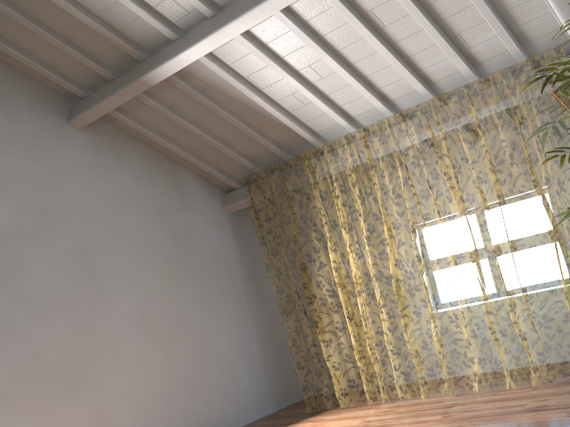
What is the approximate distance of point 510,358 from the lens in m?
12.8

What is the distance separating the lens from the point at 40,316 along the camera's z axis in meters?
5.55

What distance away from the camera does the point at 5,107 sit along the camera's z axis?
5863 mm

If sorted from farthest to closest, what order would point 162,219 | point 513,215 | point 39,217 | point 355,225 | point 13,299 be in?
1. point 355,225
2. point 513,215
3. point 162,219
4. point 39,217
5. point 13,299

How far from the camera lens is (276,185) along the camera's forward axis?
17.4 meters

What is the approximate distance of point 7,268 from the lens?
5461mm

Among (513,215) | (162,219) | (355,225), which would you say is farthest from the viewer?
(355,225)

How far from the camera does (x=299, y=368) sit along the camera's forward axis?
56.7 feet

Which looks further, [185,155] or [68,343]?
[185,155]

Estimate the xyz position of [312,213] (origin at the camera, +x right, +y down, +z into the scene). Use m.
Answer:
(0.71, 0.01, 17.02)

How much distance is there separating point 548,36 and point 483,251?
8859 millimetres

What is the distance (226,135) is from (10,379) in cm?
300

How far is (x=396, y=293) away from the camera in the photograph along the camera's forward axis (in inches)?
889

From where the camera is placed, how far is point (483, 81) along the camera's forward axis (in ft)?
42.6

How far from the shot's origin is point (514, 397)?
5010 millimetres

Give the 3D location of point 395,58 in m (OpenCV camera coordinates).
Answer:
(0.91, -1.28, 5.46)

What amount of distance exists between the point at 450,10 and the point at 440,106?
9.03 m

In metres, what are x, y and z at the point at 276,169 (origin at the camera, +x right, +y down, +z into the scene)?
(-0.22, -1.11, 16.68)

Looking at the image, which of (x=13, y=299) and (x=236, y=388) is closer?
(x=13, y=299)

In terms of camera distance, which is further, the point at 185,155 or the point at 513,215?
the point at 513,215

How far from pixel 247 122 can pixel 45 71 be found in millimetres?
1850

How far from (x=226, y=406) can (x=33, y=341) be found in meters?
2.19

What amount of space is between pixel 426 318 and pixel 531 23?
10.3 meters
